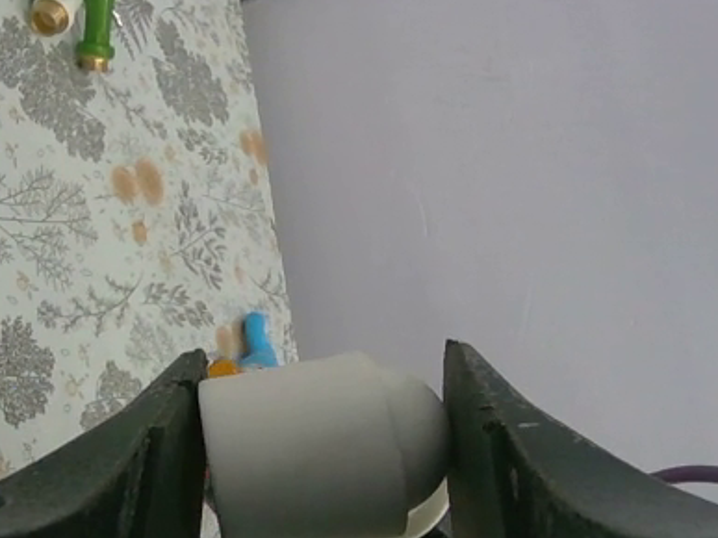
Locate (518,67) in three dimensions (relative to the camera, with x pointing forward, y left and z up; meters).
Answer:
(0.855, -0.186, 0.235)

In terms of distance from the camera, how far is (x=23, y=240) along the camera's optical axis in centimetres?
43.5

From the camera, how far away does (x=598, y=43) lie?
0.832m

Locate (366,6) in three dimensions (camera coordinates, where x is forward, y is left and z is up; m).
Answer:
(0.917, -0.009, 0.331)

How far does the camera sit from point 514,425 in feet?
0.332

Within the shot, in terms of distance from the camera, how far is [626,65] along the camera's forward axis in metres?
0.820

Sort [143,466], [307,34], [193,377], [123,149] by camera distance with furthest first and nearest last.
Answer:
1. [307,34]
2. [123,149]
3. [193,377]
4. [143,466]

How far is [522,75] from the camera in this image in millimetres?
853

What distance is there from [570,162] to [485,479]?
77.4 centimetres

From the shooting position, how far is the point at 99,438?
9.6 centimetres

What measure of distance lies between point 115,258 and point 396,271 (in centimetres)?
41.0

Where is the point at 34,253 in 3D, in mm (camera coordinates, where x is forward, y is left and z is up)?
(442, 200, 10)

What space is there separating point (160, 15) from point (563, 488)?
2.273 feet

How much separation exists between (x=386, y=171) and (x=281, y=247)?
0.531 ft

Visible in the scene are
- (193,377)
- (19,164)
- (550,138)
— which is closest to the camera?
(193,377)

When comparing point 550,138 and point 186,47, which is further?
point 550,138

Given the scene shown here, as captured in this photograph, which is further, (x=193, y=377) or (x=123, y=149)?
(x=123, y=149)

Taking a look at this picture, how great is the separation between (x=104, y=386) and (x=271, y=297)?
32.8cm

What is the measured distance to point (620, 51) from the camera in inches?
32.44

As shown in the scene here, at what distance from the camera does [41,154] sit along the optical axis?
46.9 cm

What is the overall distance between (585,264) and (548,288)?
0.048 m

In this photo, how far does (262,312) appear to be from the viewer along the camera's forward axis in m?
0.714

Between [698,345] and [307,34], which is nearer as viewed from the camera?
[698,345]
